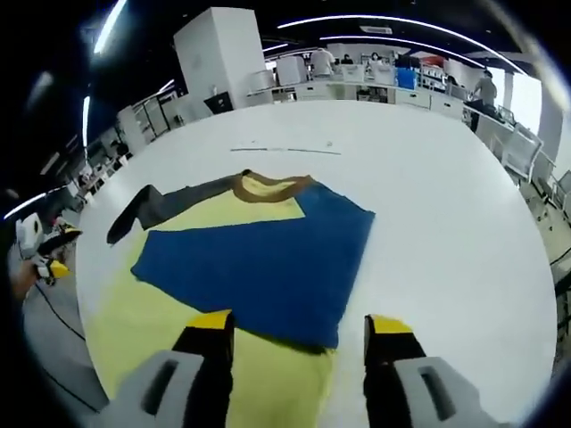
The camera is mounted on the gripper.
Between the spot at (154, 295) and the spot at (394, 111), which is nearer the lens? The spot at (154, 295).
Between the spot at (243, 327) and the spot at (409, 340), which is nearer the lens? The spot at (409, 340).
Between the spot at (387, 171) and the spot at (239, 279), which is nearer the lens? The spot at (239, 279).
So how far away from us is the spot at (335, 78) in this picture? 173.2 centimeters.
Please determine how far apart the spot at (154, 295) and the spot at (387, 171) are. 38.3 centimeters.
